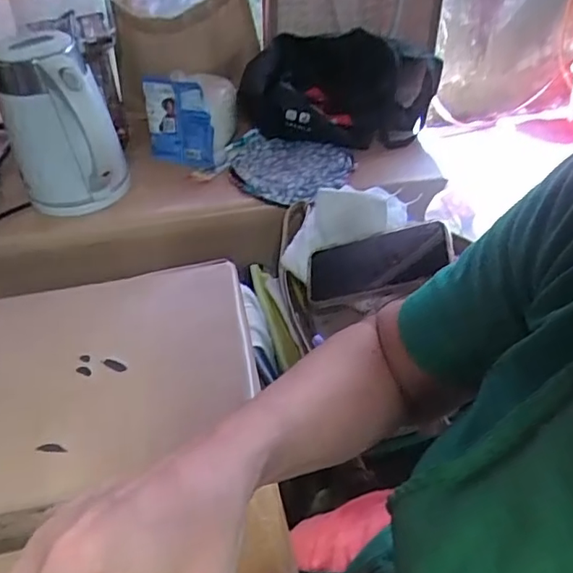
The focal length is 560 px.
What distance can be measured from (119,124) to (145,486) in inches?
33.42

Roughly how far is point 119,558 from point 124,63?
903 mm

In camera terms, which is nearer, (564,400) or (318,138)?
(564,400)

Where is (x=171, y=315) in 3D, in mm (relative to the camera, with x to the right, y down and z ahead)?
(-131, 33, 641)

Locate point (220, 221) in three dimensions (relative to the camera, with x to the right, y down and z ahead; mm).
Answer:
(-97, -94, 821)

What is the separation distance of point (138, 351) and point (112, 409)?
0.08 metres

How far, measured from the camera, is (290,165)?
860mm

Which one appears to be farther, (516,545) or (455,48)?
(455,48)

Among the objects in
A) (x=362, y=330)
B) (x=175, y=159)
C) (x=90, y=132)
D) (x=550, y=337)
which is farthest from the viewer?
(x=175, y=159)

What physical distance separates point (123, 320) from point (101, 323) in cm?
2.4

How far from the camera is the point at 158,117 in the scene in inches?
36.13

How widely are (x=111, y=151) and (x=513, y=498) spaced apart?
2.224ft

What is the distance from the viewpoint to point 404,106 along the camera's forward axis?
915mm

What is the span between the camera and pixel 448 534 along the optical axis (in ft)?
0.87

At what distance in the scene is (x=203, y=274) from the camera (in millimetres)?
686

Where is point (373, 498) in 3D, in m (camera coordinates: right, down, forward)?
(0.087, 0.213, 0.563)

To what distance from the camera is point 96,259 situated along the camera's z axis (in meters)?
0.83

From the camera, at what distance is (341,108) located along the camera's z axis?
2.909ft

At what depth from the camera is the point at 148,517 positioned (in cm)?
22.5

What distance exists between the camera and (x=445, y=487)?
27.5 centimetres

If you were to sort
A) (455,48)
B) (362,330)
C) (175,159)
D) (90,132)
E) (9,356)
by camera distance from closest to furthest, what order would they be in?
(362,330), (9,356), (90,132), (175,159), (455,48)

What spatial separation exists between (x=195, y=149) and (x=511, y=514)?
762 millimetres

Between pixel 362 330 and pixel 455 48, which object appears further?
pixel 455 48
